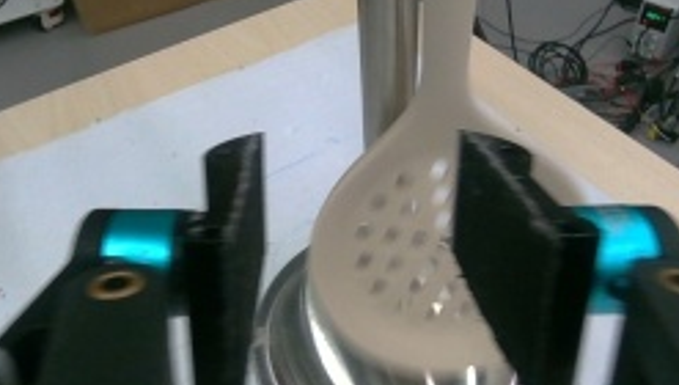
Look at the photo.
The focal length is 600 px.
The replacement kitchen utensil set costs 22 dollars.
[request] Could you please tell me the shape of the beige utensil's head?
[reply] The beige utensil's head is rounded, like a wide oval.
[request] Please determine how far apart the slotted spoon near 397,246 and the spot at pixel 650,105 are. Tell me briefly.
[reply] Somewhere around 139.9 cm.
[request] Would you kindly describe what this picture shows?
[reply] A beige slotted spoon rests by a shiny metal base and post on a table, seen between two black gripper fingers.
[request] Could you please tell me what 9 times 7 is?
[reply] It is 63
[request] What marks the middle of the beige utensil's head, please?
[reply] Rows of small holes
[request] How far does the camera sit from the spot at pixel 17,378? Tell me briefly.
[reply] About 6.1 cm from the camera.
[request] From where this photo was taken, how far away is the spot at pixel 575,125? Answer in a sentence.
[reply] Its depth is about 46.6 cm.
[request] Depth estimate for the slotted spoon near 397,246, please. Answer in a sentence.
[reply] I'd estimate 22.5 cm.
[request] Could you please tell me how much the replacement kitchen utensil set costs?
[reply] 22 dollars
